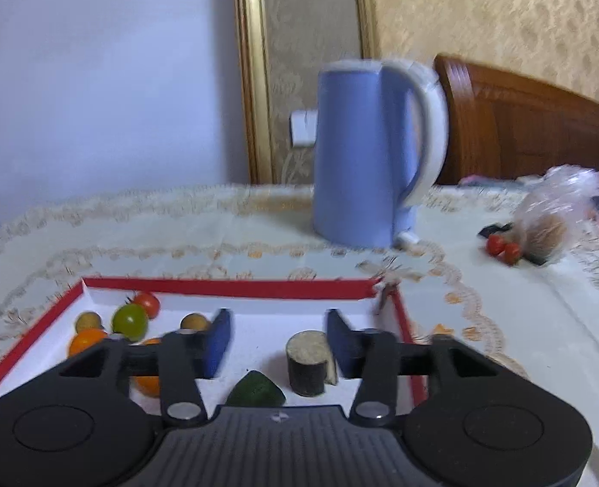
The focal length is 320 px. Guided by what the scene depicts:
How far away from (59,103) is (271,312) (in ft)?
3.533

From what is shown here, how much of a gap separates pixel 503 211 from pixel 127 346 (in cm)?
60.4

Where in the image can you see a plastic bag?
[557,215]

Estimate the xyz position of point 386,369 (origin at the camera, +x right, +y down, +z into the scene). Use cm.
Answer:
(2.2, 3.1, 7.4)

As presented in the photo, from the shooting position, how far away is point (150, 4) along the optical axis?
2.364ft

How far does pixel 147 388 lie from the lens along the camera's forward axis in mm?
178

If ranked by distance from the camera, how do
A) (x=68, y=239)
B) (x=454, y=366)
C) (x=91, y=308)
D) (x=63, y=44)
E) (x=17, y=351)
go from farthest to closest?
(x=63, y=44) > (x=68, y=239) > (x=91, y=308) > (x=17, y=351) > (x=454, y=366)

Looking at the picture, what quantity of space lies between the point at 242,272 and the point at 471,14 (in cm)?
119.5

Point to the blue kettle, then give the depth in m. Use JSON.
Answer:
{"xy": [368, 154], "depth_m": 0.361}

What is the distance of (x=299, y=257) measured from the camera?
39.1cm

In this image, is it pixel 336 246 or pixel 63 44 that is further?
pixel 63 44

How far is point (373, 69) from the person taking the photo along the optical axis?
0.326 meters

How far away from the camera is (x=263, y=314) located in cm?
28.8

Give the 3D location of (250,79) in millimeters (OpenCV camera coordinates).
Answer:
(-127, -448, 789)

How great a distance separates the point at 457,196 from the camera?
578 millimetres

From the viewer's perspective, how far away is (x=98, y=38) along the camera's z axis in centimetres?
73.2

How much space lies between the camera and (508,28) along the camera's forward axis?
33.17 inches

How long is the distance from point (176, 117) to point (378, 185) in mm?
771

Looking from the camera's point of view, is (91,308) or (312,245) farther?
(312,245)
